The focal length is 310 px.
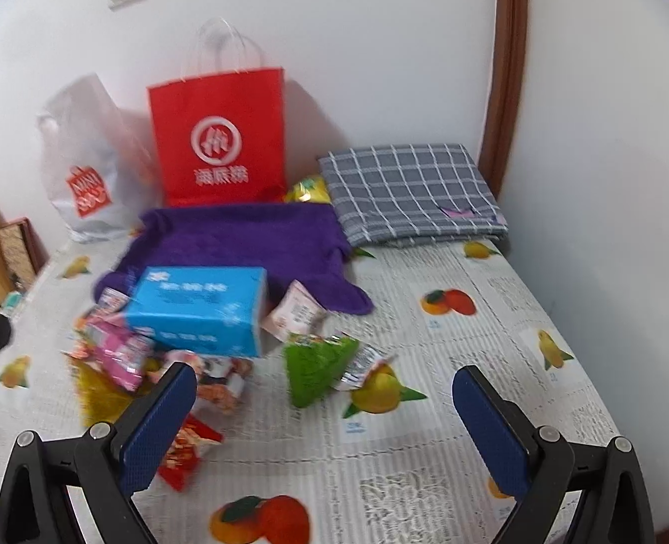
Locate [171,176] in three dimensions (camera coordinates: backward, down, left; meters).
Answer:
(-0.482, -0.175, 0.294)

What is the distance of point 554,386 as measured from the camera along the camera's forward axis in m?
0.281

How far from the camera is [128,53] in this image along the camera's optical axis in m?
0.401

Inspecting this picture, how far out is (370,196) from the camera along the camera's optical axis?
1.753ft

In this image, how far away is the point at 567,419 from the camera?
0.245 m

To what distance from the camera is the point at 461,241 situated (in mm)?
523

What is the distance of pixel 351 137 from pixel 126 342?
1.822ft

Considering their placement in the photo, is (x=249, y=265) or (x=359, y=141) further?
(x=359, y=141)

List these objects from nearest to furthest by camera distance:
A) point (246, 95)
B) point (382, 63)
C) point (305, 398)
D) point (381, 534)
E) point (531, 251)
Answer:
point (381, 534)
point (305, 398)
point (246, 95)
point (382, 63)
point (531, 251)

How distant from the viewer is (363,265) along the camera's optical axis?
1.485 feet

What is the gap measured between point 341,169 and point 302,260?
220mm

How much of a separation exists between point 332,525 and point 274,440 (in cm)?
9.4

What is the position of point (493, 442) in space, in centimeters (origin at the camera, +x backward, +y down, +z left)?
(-7.3, 5.1, -4.8)

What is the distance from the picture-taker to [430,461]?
0.229 m

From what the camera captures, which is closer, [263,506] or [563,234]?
[263,506]

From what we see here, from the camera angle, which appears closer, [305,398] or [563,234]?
[305,398]

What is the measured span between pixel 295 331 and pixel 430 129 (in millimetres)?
537

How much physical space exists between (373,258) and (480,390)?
0.384 meters

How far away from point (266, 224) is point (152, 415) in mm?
478

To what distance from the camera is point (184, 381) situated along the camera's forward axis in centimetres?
9.6

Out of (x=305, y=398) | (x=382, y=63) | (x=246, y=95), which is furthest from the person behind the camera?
(x=382, y=63)

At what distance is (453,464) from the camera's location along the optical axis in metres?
0.225

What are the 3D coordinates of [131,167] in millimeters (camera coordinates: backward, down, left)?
(-443, -191, 364)
